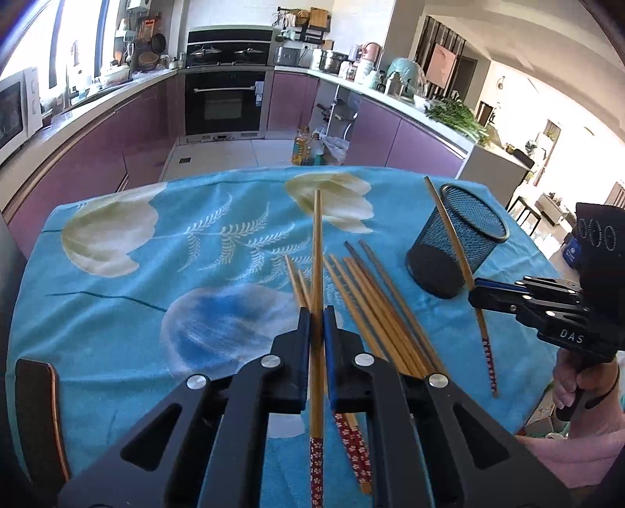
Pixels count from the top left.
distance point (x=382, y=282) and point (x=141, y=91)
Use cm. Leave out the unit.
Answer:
144.8
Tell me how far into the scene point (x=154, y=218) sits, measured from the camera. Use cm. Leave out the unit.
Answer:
22.9
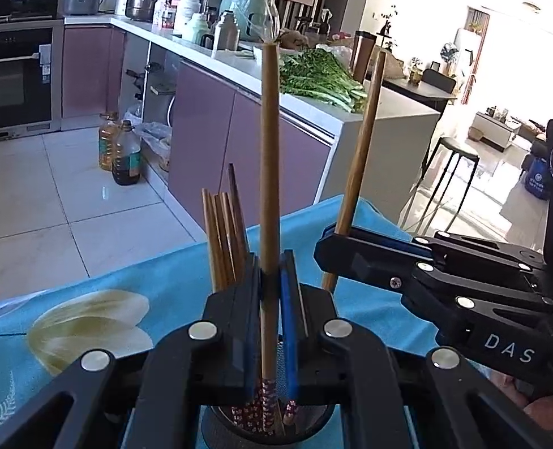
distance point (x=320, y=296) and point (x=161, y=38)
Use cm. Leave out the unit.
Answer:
151.9
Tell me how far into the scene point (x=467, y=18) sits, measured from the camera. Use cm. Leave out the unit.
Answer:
445.8
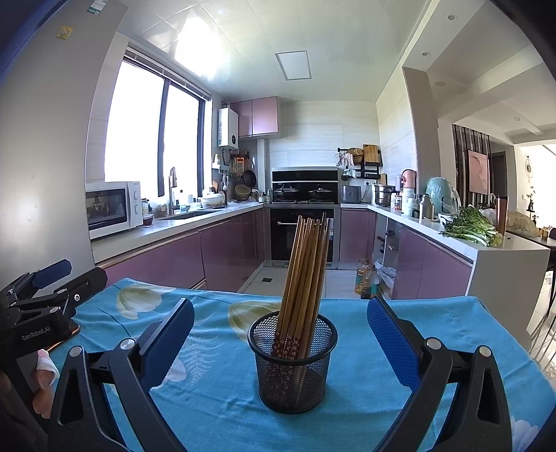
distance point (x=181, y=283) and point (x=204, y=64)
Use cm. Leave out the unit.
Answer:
203.9
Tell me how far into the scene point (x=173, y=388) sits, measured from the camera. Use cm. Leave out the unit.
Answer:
20.4
